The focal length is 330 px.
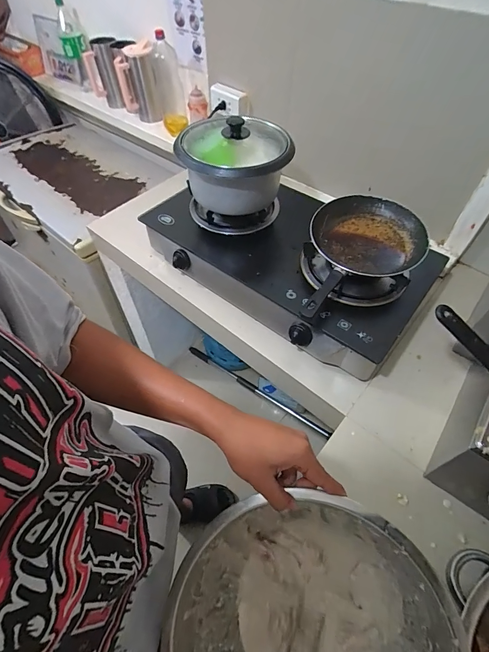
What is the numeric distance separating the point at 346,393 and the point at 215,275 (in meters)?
0.389

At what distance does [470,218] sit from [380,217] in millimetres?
246

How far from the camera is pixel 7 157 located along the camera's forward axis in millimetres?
1375

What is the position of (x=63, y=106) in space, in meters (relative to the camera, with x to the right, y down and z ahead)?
(-0.871, -1.058, 1.608)

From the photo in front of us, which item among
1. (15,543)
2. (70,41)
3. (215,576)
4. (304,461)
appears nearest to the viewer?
(15,543)

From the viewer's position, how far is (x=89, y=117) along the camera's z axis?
1.567 metres

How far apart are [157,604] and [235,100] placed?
1160 millimetres

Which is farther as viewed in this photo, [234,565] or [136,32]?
[136,32]

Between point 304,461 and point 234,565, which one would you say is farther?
point 234,565

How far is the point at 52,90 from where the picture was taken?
1.495 meters

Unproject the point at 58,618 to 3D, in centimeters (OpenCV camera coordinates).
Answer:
(-11.2, 17.7, 20.2)

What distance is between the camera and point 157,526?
1.163 ft

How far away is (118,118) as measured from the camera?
1.339m

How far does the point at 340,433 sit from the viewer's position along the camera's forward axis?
63.0 centimetres

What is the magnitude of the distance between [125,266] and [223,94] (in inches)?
23.73

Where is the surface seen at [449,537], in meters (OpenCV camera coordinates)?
(0.320, 0.330, 0.521)

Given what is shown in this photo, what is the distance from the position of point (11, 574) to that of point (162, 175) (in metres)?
1.377

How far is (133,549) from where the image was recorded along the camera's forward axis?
29.6 cm

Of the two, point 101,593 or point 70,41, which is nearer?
point 101,593

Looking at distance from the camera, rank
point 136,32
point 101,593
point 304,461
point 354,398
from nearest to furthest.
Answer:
point 101,593, point 304,461, point 354,398, point 136,32

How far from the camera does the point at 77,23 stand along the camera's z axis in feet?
4.118

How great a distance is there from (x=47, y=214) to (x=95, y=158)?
0.377 m

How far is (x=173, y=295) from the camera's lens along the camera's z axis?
85.2 cm
